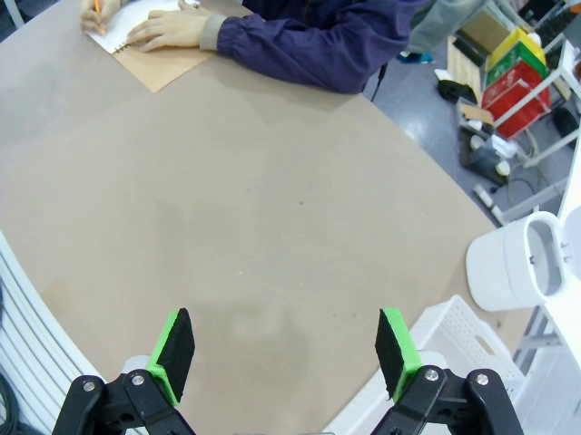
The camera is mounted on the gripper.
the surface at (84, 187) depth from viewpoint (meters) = 0.404
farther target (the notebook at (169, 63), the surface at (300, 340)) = notebook at (169, 63)
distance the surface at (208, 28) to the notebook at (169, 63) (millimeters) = 89
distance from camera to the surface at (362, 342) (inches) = 16.6
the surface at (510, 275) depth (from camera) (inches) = 15.1
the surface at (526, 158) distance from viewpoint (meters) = 1.818
